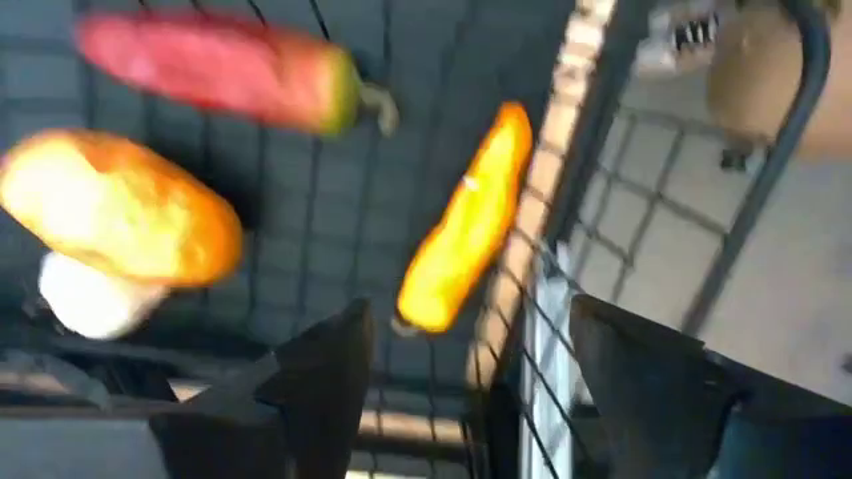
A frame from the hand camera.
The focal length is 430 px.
> In the eye-in-hand camera, how far vertically is the red pepper seen at 226,64 from the gripper's approach line, in m? Answer in a sentence.
Relative to where the jaws point in the wrist view, the red pepper seen at 226,64 is 0.065 m up.
> Determine the left-right offset of the red pepper seen at 226,64 from the fingertips. In m, please. Answer in a sentence.
Compared with the fingertips, the red pepper seen at 226,64 sits off to the side by 0.098 m to the left.
> Along the gripper's pointing direction, would the red pepper seen at 226,64 lie beyond a 0.13 m advance?
No.
